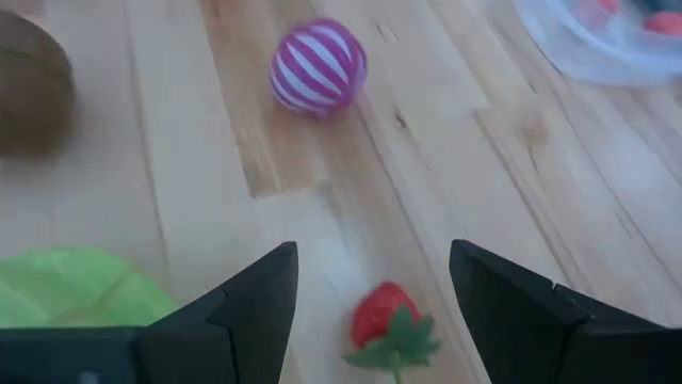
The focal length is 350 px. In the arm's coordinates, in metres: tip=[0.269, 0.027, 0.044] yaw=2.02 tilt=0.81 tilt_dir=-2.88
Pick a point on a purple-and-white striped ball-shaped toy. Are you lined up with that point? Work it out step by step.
Purple-and-white striped ball-shaped toy: pixel (318, 69)
Spot straight below the gripper: (337, 288)
Offset right in the picture ≈ -0.018 m
Offset up in the picture ≈ 0.099 m
Picture right, in the arm's axes = (cos(yaw), sin(yaw)) = (cos(2.02), sin(2.02)) = (-0.434, 0.901)
Picture up, in the arm's axes = (-sin(yaw), cos(yaw)) = (-0.901, -0.434)
Move = offset right × picture right + offset up × picture up = -0.018 × (-0.434, 0.901) + 0.099 × (-0.901, -0.434) = (-0.081, -0.059) m
New position = tip + move = (0.269, 0.027) + (-0.081, -0.059) = (0.188, -0.032) m
Distance to move = √((-0.081)² + (-0.059)²) = 0.100 m
Lined up (within 0.02 m)? 0.100 ≥ 0.02, so no
